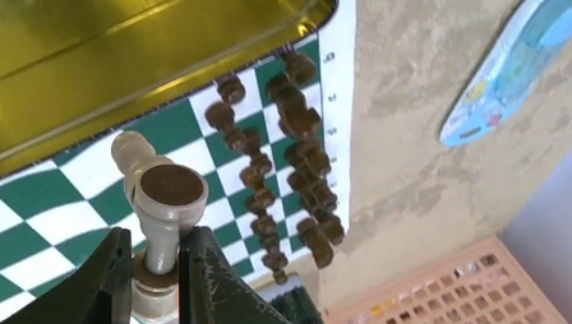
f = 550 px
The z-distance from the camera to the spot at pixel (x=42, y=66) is 20 centimeters.
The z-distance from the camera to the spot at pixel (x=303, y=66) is 29 centimeters.
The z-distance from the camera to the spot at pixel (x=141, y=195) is 13 centimeters.
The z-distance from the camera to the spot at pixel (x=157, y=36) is 20 centimeters.
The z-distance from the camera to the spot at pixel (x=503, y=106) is 46 centimeters.
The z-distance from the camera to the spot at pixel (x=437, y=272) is 76 centimeters.
